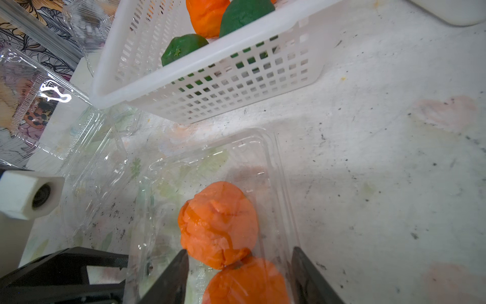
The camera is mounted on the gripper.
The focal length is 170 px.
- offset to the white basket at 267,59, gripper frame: Right by 2 cm, up by 9 cm, forward by 10 cm
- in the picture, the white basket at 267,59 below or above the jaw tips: Above
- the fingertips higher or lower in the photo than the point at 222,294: Higher
